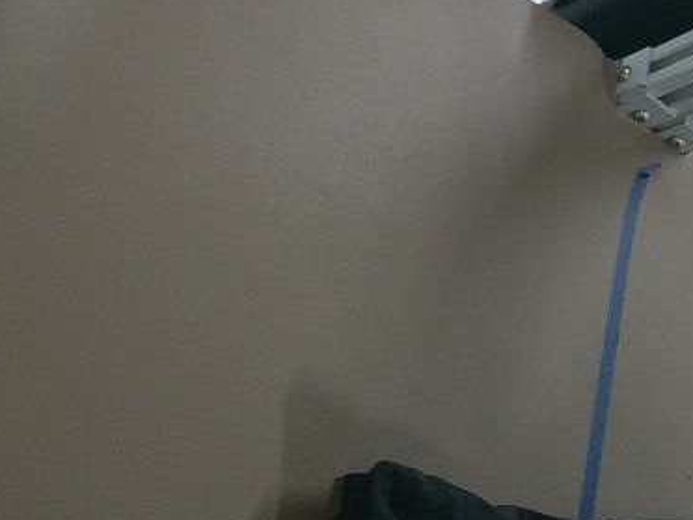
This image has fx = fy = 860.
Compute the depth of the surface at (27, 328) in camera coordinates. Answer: ~308mm
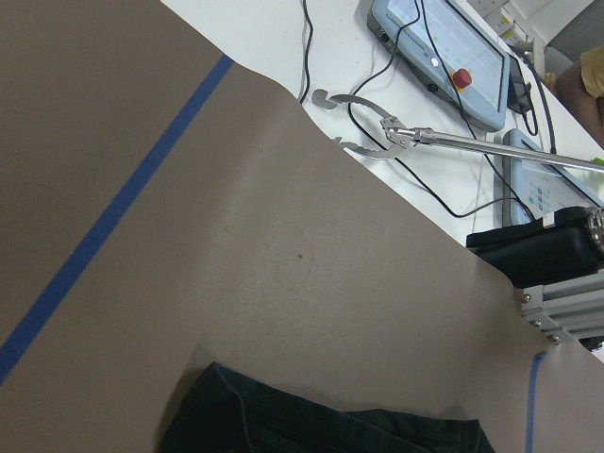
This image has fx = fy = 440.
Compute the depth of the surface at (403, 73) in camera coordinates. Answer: ~664mm
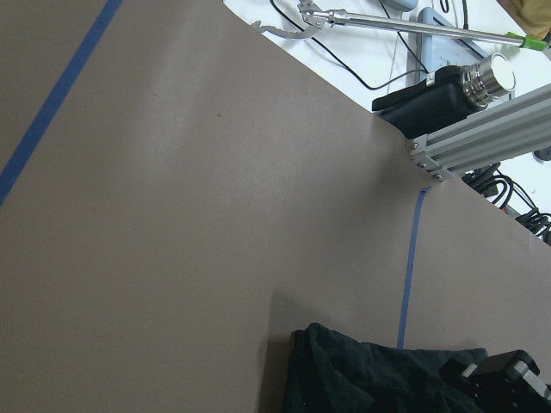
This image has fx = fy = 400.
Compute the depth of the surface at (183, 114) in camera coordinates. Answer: ~355mm
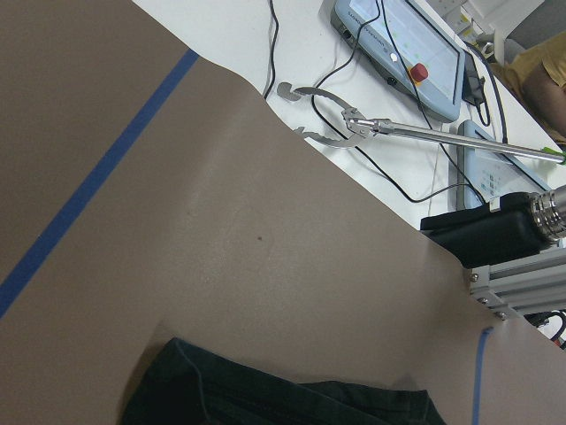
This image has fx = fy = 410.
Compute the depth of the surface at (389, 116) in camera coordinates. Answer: ~663mm
